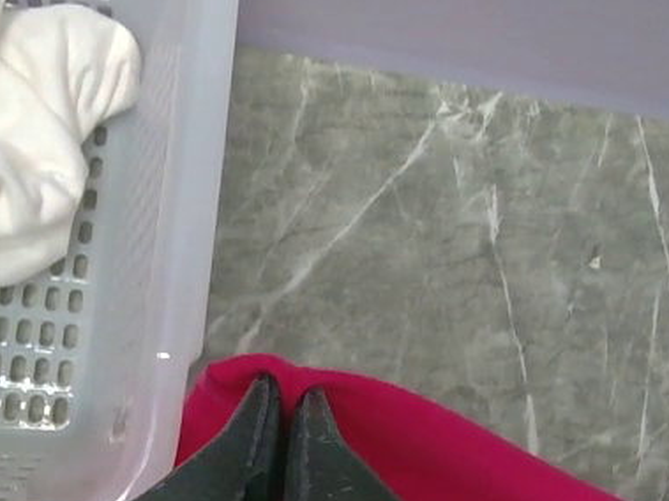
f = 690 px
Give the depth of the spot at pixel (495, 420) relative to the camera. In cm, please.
Estimated at 32.6 cm.
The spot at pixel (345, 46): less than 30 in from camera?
Yep.
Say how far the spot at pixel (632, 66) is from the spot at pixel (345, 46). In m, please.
roughly 0.152 m
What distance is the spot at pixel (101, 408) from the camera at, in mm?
Its depth is about 278 mm.
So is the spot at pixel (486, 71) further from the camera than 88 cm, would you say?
Nope.
